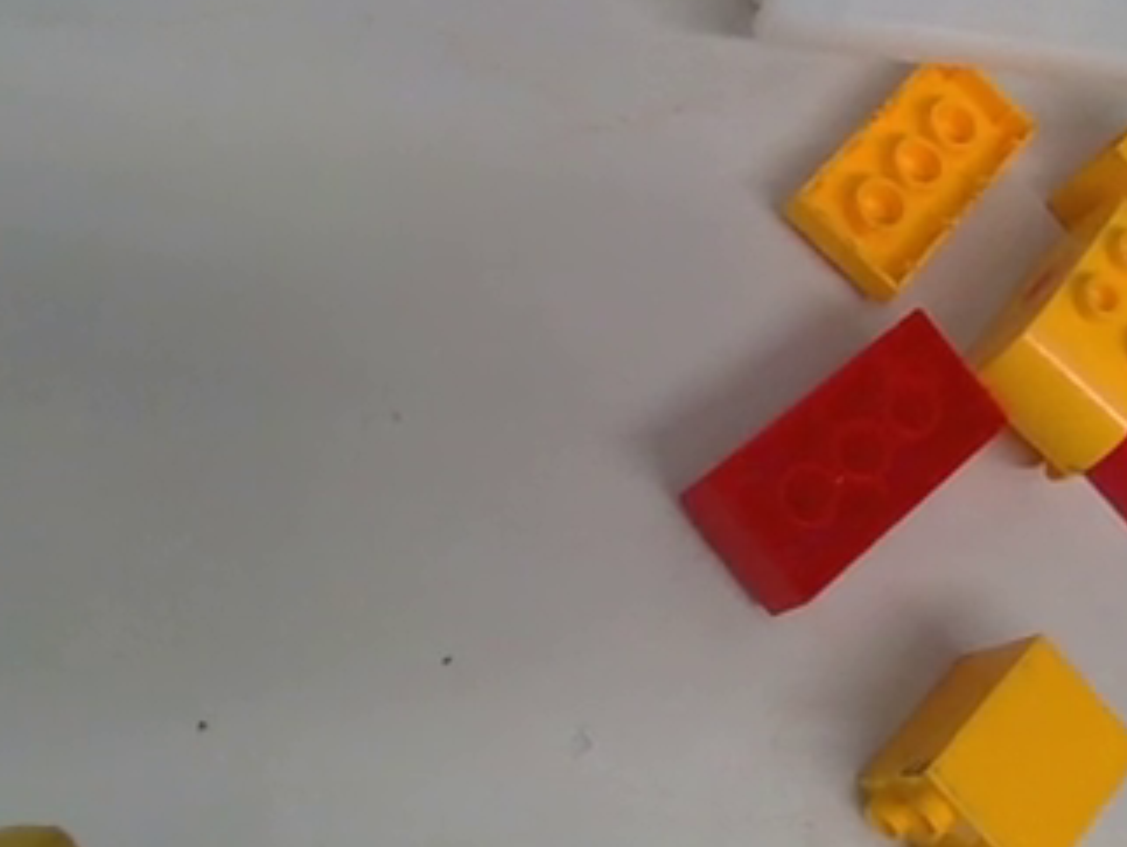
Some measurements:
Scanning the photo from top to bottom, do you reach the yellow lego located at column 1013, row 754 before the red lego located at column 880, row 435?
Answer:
no
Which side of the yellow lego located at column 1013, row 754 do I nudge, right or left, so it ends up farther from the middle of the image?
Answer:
left
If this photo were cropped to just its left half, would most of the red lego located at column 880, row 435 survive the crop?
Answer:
no
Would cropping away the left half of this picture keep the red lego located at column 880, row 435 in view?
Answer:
yes
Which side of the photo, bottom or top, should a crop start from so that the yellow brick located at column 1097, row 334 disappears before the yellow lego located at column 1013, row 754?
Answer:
top
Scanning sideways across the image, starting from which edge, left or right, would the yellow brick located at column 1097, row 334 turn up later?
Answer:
left
